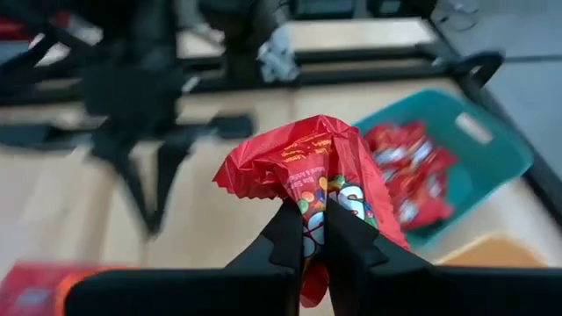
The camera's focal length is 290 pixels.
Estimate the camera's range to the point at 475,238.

Around 0.338m.

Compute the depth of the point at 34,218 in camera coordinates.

Maybe 0.322m.

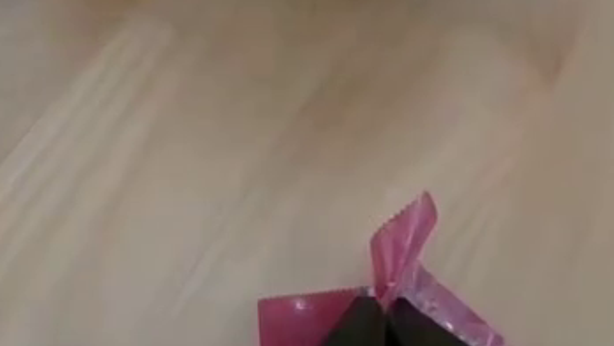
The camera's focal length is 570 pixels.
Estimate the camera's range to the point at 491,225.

Around 0.090m.

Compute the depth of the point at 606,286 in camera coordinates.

Maybe 0.085m.

